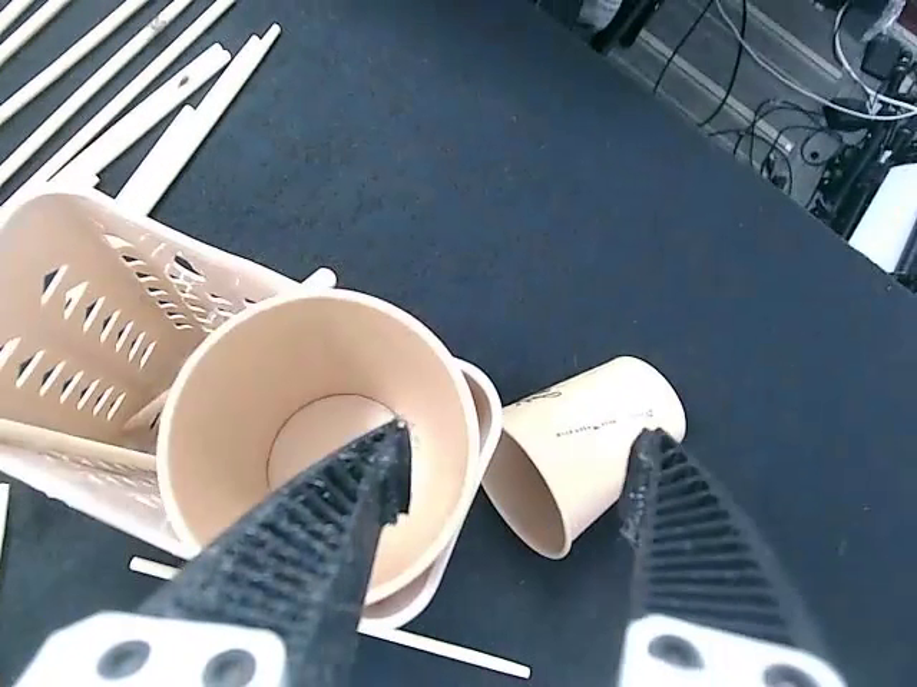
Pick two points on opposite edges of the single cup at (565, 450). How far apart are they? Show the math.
True span ~ 10.4 cm
Edge pixels: (501, 515), (651, 365)
Span in the image = sqrt((651 - 501)**2 + (515 - 365)**2) = 212 px
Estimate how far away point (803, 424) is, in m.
0.374
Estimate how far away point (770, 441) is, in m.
0.368
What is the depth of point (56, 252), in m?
0.201
